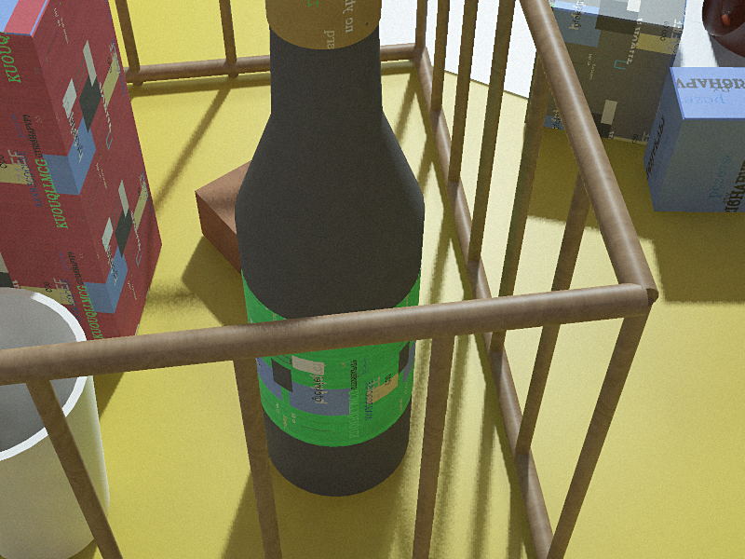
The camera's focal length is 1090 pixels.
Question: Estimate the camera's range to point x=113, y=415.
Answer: I'd estimate 45.7 cm.

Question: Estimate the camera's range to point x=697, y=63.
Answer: I'd estimate 59.7 cm.

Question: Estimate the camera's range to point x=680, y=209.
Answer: I'd estimate 52.7 cm.

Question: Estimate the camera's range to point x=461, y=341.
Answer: I'd estimate 48.2 cm.

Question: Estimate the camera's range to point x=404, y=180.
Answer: I'd estimate 32.7 cm.

